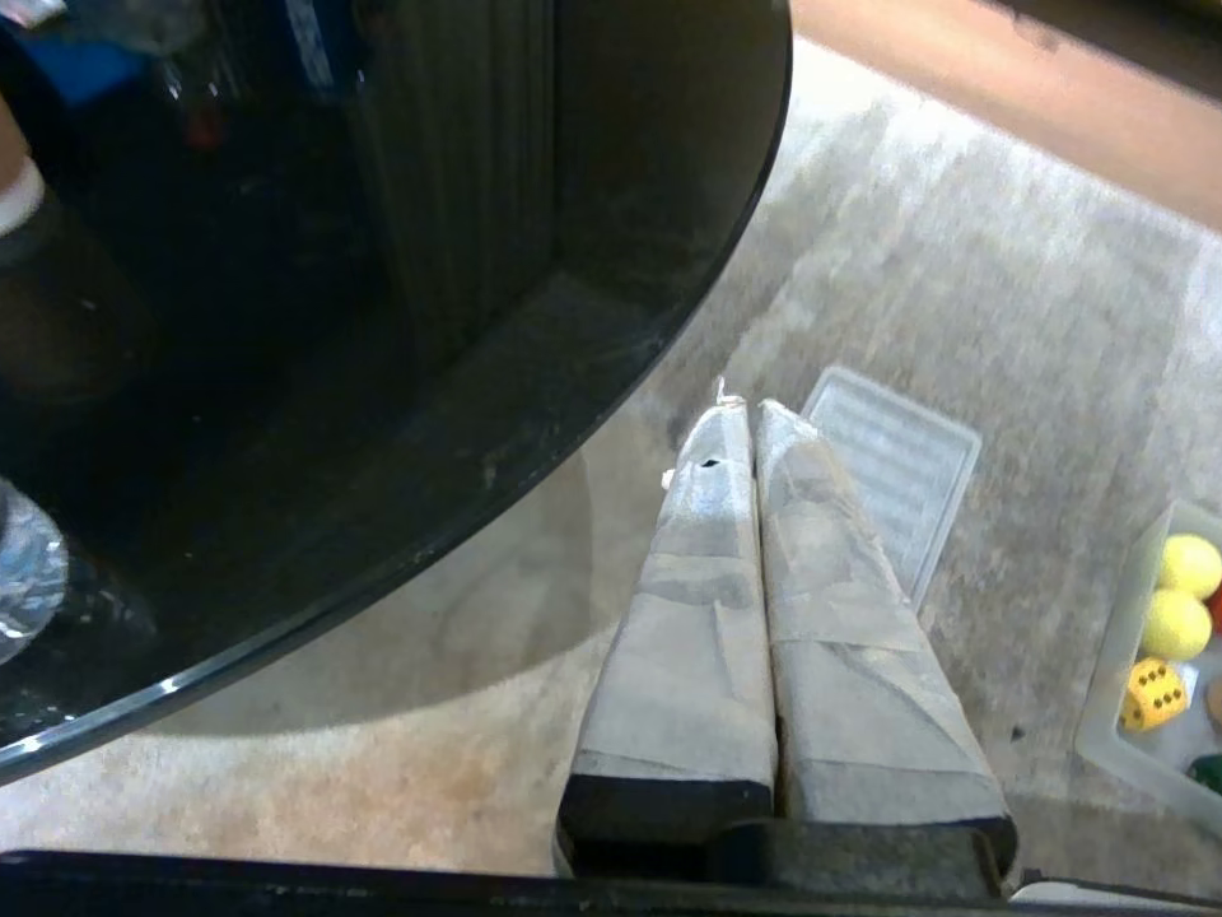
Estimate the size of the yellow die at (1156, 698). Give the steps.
Actual span ≈ 6.2 cm
Edge pixels: (1149, 729), (1165, 661)
Span in pixels = √((1165 − 1149)² + (729 − 661)²) = 70 px
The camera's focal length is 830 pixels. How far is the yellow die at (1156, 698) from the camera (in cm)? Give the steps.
Depth = focal length × actual span ÷ span in pixels = 830 × 6.2 ÷ 70 = 73.5 cm
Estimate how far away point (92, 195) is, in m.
0.357
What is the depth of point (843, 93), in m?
1.167
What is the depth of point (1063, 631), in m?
0.796
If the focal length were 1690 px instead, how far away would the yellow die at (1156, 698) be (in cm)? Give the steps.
Depth = focal length × actual span ÷ span in pixels = 1690 × 6.2 ÷ 70 = 149.7 cm
